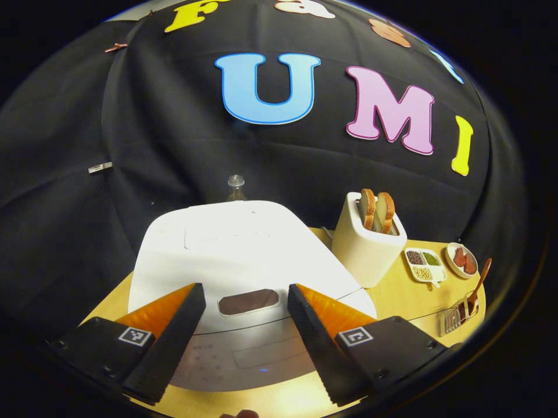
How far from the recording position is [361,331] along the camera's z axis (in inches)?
2.76

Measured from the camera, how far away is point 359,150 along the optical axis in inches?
20.23

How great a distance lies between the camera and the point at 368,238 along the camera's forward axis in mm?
310

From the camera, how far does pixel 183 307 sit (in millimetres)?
97

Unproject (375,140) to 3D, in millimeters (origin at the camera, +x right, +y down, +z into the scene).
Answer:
(308, -234, 488)

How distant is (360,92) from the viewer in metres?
0.42

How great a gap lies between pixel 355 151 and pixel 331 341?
56.5cm

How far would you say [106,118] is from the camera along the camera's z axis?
1.331 feet

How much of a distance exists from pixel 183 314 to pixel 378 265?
35.5 cm

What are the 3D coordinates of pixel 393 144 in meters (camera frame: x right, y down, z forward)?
(0.379, -0.227, 0.482)

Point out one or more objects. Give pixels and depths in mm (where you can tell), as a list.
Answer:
- white rice cooker (231, 244)
- small bottle (235, 186): 408 mm

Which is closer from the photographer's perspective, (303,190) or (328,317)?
(328,317)

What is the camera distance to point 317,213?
2.085 feet

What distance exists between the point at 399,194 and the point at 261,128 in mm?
519

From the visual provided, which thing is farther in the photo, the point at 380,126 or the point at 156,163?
the point at 156,163

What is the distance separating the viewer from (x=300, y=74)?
41.3 cm

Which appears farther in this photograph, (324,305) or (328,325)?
(324,305)

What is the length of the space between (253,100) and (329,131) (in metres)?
0.24
